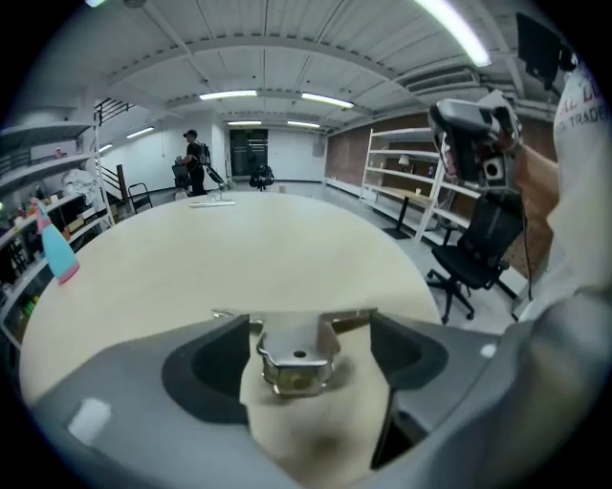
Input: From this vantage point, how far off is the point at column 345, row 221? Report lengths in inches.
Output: ~16.0 inches.
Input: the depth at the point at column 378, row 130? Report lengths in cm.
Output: ~322.2 centimetres.
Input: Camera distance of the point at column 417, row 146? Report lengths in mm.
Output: ~2292 millimetres.
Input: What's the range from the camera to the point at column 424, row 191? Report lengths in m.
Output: ~2.363 metres.
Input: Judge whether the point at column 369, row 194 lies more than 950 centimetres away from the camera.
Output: No.
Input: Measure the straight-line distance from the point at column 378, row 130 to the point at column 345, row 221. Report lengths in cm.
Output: ~463.3 centimetres.
